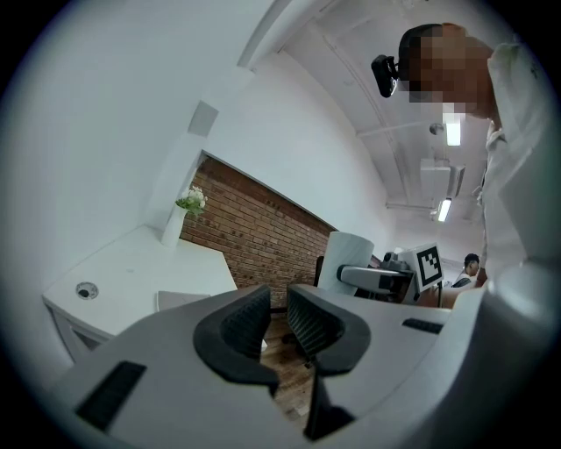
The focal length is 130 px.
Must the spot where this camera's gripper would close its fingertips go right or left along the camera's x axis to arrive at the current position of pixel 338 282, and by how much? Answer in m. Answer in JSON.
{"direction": "right", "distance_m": 0.077}

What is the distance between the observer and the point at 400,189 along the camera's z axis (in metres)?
2.37

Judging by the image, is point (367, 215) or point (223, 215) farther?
point (367, 215)

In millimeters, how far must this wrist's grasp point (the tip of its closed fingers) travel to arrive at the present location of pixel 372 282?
122

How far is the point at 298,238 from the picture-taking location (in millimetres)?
1582

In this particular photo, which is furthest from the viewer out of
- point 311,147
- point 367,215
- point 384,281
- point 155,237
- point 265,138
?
point 367,215

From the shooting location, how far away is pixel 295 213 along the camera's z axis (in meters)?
1.49

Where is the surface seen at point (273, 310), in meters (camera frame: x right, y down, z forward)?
(-0.061, 1.127, 1.548)

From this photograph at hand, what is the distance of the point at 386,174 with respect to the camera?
2.20 m

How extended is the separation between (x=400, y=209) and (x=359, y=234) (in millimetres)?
1781

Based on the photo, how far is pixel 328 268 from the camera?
0.604ft

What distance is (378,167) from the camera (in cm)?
216.5

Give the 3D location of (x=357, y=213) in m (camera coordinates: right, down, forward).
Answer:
(1.285, -0.169, 1.974)

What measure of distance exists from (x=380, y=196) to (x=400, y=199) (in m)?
0.83

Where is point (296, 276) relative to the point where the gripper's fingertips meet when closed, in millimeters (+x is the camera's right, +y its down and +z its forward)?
(234, 655, 1578)

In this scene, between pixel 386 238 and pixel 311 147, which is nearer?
pixel 311 147

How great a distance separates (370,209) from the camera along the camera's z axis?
7.347 feet

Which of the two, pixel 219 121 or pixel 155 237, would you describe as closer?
pixel 155 237

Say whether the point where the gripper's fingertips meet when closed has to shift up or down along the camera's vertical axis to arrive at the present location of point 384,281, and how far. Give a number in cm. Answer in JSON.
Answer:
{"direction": "down", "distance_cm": 2.2}

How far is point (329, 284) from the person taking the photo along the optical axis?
0.576 ft

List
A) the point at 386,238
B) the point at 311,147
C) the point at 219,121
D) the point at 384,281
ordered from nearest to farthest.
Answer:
the point at 384,281 → the point at 219,121 → the point at 311,147 → the point at 386,238

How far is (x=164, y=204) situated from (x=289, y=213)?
1145 millimetres

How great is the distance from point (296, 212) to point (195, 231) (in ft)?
3.42

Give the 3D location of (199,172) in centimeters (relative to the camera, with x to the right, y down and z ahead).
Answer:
(-63.6, -41.5, 93.1)

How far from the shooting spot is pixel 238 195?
1.14 meters

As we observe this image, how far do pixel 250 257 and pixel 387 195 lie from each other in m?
3.52

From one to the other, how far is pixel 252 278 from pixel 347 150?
2.07m
